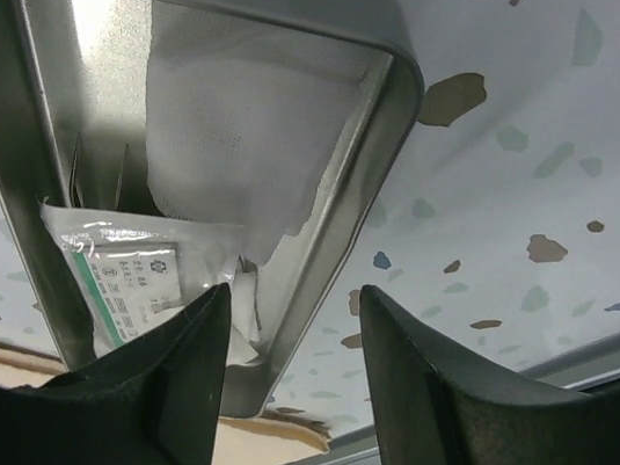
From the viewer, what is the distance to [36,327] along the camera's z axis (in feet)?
0.71

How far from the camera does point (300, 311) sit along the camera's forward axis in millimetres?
181

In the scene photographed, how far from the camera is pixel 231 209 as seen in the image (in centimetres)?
13.4

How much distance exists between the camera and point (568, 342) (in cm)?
22.2

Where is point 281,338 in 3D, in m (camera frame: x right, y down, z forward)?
(-0.013, 0.048, 0.206)

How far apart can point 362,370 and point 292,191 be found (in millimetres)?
150

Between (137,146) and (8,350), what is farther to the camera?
(8,350)

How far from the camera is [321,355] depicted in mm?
234

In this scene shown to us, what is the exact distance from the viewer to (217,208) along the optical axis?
0.13 m

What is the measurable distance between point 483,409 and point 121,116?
11.4cm

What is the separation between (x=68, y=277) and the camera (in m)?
0.16

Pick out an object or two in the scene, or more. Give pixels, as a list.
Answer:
- clear pouch (133,281)

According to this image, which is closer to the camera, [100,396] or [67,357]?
[100,396]

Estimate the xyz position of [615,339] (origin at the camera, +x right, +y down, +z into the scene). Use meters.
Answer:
(0.146, 0.051, 0.218)

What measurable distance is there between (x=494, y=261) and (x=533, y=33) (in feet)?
0.29

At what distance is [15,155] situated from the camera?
114 mm

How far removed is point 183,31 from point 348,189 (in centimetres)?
6.3

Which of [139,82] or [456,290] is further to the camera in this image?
[456,290]
